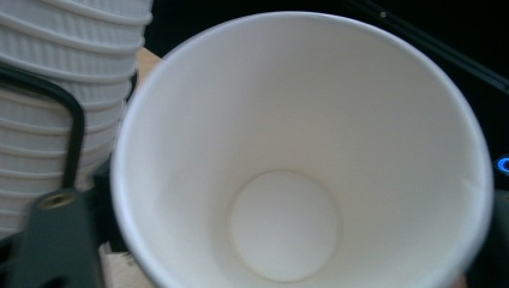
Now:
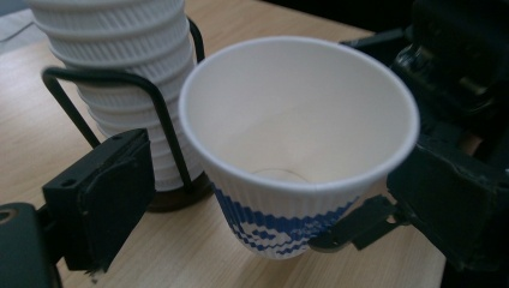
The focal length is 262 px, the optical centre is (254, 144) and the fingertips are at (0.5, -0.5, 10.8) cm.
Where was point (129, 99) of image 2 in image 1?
[39, 115]
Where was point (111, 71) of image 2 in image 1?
[31, 75]
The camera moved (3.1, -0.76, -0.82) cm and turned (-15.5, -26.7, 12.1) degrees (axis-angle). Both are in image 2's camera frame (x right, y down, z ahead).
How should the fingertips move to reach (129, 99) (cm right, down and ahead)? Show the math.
Match in image 1: (39, 115)
Lens distortion: small
Without the rotation = (39, 115) rotated by (15.5, 26.7, -12.1) degrees = (183, 81)
Shift in x = 183 - 129 = 54 px
Pixels from centre = 183 - 254 = -71 px
Depth = (focal length × move right - pixels from centre × move ahead) / shift = (262 × 3.1 - (-71) × (-0.82)) / 54 = (812.2 - 58.22) / 54 = 753.98 / 54 = 14.0 cm
Right of the camera = (x - centre x) × depth / focal length = (129 - 254) × 14.0 / 262 = -6.7 cm
Down from the camera = (y - centre y) × depth / focal length = (99 - 144) × 14.0 / 262 = -2.4 cm
Offset = (right, down, depth) - fingertips = (-6.7, -2.4, 14.0) - (0.5, -0.5, 10.8) = (-7.2, -1.9, 3.2) cm
Would the fingertips close on that exact spot? no
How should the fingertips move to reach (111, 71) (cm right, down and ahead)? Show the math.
Match in image 1: (31, 75)
Lens distortion: small
Without the rotation = (31, 75) rotated by (15.5, 26.7, -12.1) degrees = (167, 49)
Shift in x = 167 - 111 = 56 px
Pixels from centre = 167 - 254 = -87 px
Depth = (focal length × move right - pixels from centre × move ahead) / shift = (262 × 3.1 - (-87) × (-0.82)) / 56 = (812.2 - 71.34) / 56 = 740.86 / 56 = 13.2 cm
Right of the camera = (x - centre x) × depth / focal length = (111 - 254) × 13.2 / 262 = -7.2 cm
Down from the camera = (y - centre y) × depth / focal length = (71 - 144) × 13.2 / 262 = -3.7 cm
Offset = (right, down, depth) - fingertips = (-7.2, -3.7, 13.2) - (0.5, -0.5, 10.8) = (-7.7, -3.2, 2.4) cm
Would the fingertips close on that exact spot? no
